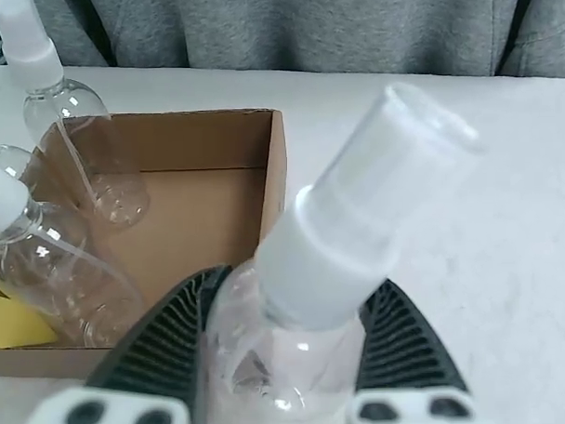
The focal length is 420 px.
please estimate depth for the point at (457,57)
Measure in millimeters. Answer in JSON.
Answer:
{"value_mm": 365}
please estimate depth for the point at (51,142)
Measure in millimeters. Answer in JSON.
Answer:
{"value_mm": 255}
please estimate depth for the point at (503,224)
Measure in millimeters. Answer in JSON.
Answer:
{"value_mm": 267}
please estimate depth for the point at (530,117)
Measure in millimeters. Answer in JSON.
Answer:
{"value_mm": 332}
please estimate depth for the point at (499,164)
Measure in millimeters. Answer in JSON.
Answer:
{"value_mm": 302}
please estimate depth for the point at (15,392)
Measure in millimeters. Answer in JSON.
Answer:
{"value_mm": 233}
